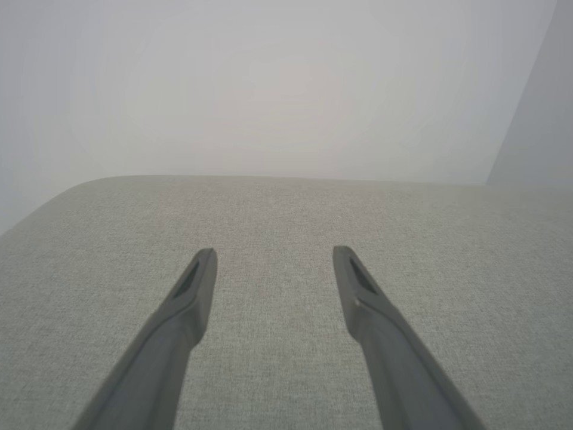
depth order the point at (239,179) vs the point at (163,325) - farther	The point at (239,179)
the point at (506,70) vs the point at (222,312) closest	The point at (222,312)
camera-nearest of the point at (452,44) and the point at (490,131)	The point at (452,44)
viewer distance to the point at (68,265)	30 centimetres
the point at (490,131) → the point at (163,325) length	86 centimetres
